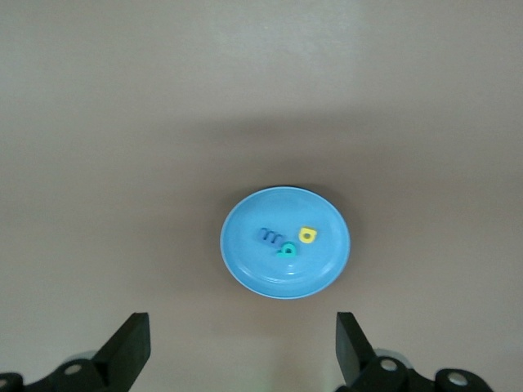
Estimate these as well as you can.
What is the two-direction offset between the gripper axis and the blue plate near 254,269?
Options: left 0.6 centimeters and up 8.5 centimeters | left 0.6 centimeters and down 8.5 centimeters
left 0.6 centimeters and down 8.5 centimeters
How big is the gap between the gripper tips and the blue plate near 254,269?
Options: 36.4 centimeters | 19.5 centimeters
36.4 centimeters
